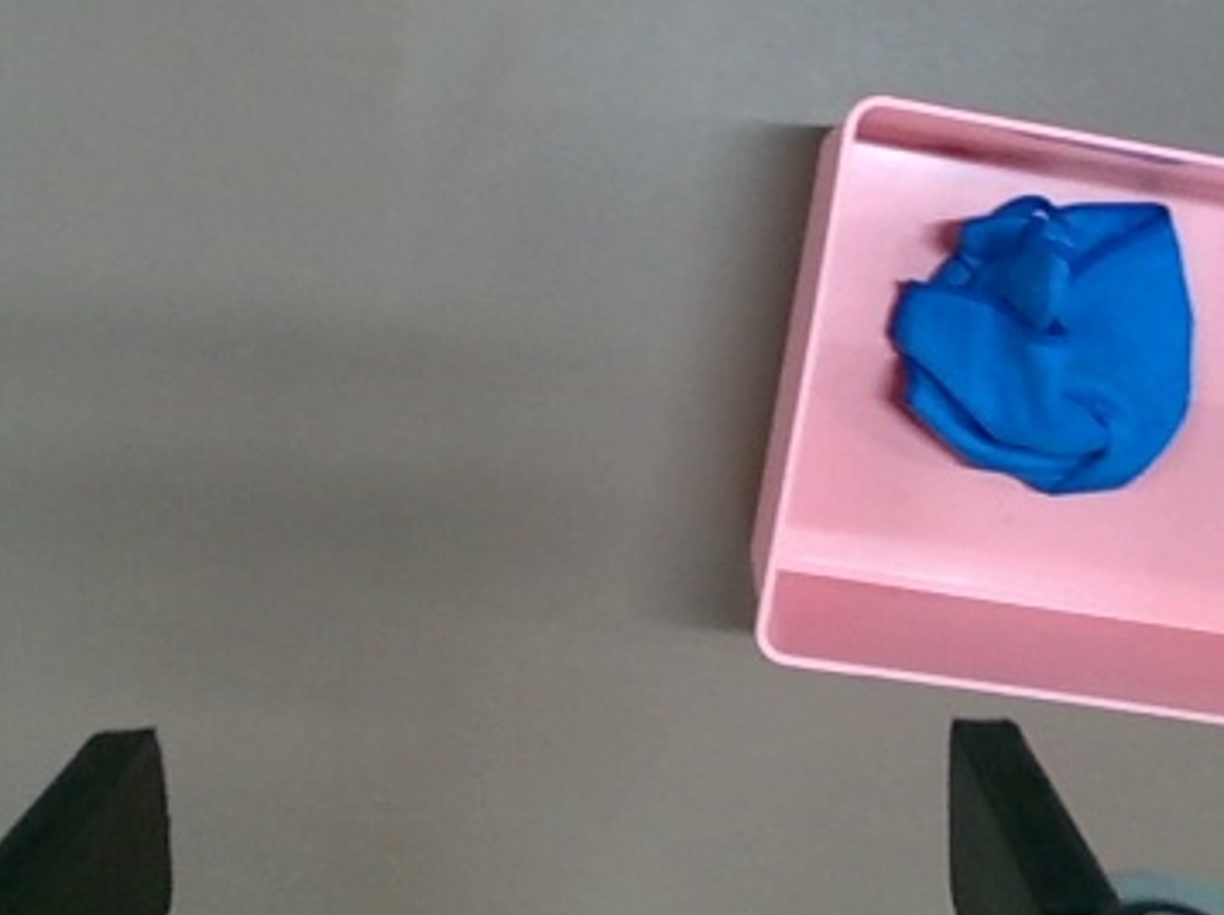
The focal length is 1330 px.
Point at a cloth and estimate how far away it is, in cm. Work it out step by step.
Position in the image: (1044, 347)
Opposite edges: (896, 344), (1191, 344)
Size in the image = 1191 − 896 = 295 px
Actual size ≈ 14.3 cm
Distance from the camera = focal length × actual size / size in the image = 1330 × 14.3 / 295 = 64.5 cm
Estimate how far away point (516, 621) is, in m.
0.66
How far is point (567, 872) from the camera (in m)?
0.67
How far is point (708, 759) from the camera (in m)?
0.67
